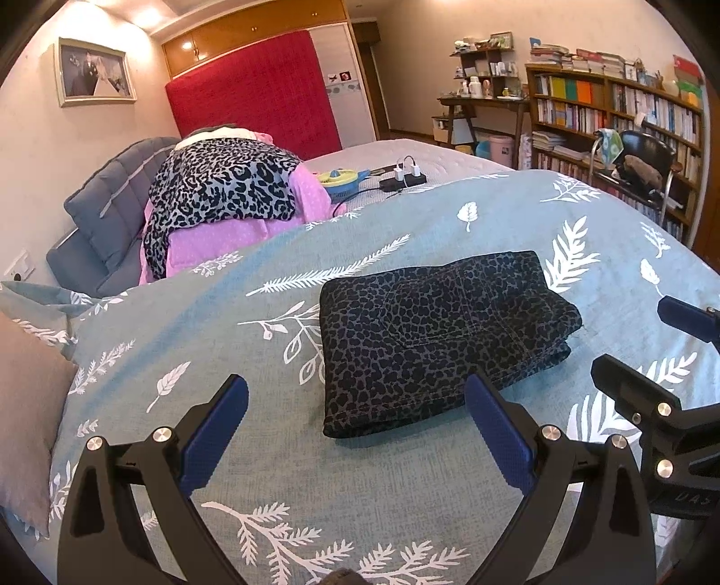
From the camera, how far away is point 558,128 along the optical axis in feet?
4.977

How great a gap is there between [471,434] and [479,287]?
0.174 metres

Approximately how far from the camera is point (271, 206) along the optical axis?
34.12 inches

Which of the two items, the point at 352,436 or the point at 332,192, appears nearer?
the point at 352,436

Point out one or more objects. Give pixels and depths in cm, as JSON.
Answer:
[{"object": "leaf-print bedspread", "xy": [405, 216], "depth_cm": 55.5}, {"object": "folded pants", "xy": [431, 333], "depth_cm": 30.2}]

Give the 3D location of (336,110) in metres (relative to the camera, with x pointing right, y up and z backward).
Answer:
(-0.259, 2.541, -3.135)

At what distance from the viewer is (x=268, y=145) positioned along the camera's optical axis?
3.578 ft

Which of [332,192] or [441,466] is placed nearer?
[441,466]

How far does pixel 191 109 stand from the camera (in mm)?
2301

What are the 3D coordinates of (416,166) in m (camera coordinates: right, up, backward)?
(0.294, 0.636, -1.208)

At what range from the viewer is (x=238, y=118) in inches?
99.42

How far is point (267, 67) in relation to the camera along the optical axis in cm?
225.4

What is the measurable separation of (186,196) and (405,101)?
476.9cm

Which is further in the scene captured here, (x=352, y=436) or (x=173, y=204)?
(x=173, y=204)

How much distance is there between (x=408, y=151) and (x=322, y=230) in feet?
5.510

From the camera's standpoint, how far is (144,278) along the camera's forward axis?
87.3cm

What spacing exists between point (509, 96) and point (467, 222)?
2.494 metres

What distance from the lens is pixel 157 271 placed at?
91.5 centimetres
